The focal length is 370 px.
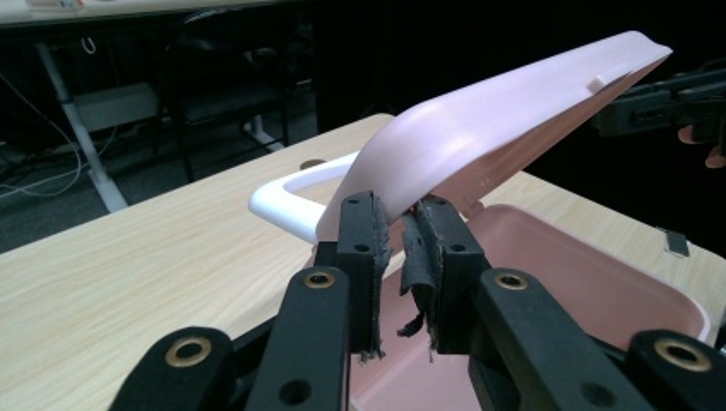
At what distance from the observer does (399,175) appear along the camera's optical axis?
0.104 meters

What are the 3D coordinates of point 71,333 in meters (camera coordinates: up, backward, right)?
(-0.121, -0.349, -0.277)

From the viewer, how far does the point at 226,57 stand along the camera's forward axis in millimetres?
1301

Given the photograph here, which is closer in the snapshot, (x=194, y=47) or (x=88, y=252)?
(x=88, y=252)

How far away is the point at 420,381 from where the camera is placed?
322mm

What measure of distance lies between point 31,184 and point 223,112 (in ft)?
3.351

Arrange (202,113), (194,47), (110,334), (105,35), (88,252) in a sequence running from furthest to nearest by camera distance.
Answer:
1. (202,113)
2. (194,47)
3. (105,35)
4. (88,252)
5. (110,334)

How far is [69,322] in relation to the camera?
0.358 meters

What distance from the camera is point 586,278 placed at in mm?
293

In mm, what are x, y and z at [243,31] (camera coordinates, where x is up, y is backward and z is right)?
(570, -1211, -390)

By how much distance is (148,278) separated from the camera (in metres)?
0.405

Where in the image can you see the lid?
(497, 129)

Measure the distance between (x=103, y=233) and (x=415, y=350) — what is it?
0.402m

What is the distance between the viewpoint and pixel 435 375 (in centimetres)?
32.6

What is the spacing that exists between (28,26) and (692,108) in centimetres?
122.8

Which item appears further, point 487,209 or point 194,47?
point 194,47

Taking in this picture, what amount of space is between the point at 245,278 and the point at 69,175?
1736 millimetres

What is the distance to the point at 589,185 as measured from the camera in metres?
0.998
